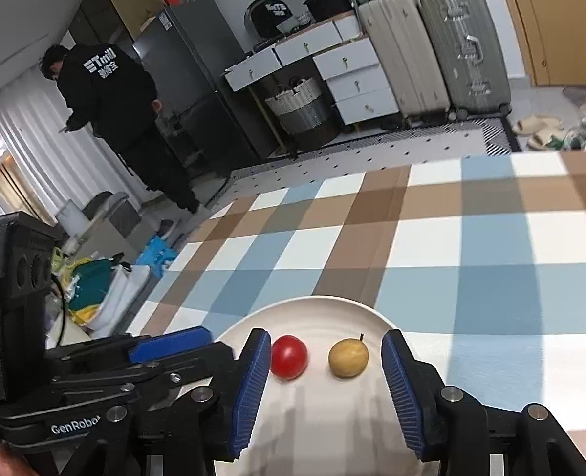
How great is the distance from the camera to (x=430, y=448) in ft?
0.184

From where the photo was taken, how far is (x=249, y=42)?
2136mm

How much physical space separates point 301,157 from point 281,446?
1970 millimetres

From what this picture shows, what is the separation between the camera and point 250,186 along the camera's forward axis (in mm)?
2052

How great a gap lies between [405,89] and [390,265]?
1.606 meters

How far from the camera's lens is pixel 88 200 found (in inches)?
122.40

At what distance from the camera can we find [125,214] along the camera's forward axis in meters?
1.724

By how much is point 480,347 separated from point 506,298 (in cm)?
4.5

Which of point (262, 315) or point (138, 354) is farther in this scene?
point (262, 315)

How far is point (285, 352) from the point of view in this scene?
202 millimetres

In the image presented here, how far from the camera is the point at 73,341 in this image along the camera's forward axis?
23.23 inches

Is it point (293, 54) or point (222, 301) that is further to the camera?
point (293, 54)

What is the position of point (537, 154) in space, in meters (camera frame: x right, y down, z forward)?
(0.289, -0.110, 0.263)

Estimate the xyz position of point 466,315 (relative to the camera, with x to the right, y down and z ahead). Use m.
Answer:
(0.122, 0.053, 0.182)

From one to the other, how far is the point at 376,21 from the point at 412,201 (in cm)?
150.8

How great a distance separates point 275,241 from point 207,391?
1.004 ft

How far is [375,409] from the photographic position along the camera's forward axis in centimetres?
16.0

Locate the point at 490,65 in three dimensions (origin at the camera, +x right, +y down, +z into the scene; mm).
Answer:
(981, -938, 1118)

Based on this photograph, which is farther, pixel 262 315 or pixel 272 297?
pixel 272 297

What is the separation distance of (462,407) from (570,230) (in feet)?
0.751

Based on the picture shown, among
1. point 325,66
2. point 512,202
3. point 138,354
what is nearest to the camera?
point 138,354

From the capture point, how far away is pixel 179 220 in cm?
239.8

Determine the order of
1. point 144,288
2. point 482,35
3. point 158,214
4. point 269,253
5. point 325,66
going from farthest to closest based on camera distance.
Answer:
point 158,214 > point 325,66 > point 482,35 > point 144,288 > point 269,253
